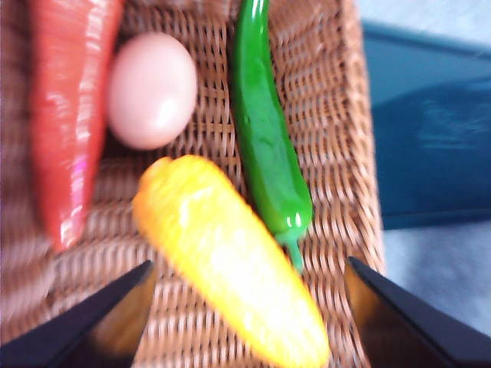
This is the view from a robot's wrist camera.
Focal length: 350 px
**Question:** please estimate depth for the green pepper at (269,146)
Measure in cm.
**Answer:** about 19.2 centimeters

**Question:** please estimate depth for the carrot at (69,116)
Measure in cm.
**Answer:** about 15.4 centimeters

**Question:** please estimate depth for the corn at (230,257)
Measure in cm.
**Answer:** about 16.1 centimeters

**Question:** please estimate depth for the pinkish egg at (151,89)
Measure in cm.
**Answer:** about 16.2 centimeters

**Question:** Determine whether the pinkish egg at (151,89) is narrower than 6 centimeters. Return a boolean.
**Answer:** true

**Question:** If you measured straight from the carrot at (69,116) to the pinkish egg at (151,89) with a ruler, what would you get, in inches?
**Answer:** about 1.5 inches

